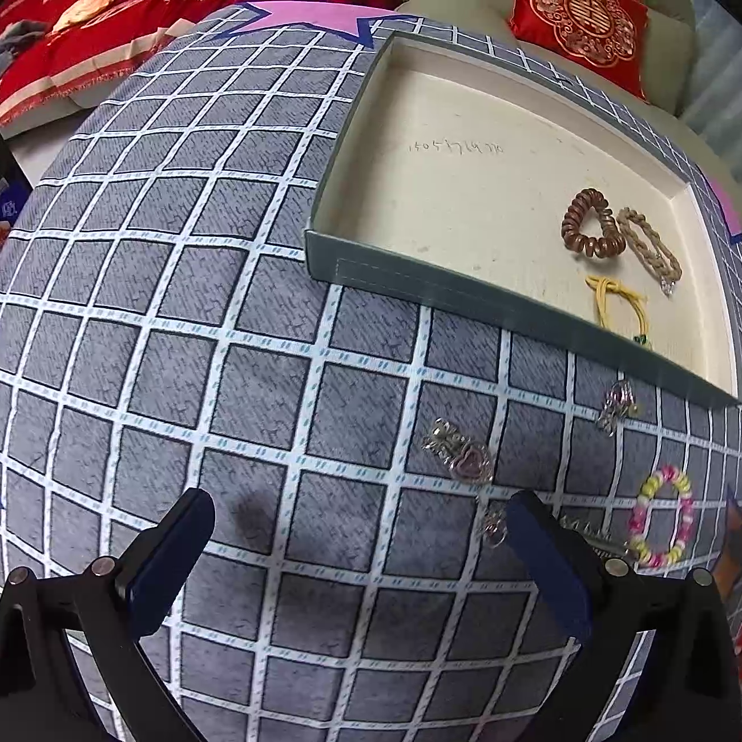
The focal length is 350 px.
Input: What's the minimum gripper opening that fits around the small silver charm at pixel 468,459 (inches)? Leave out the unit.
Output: 0.6
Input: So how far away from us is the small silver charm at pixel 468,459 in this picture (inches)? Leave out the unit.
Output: 5.5
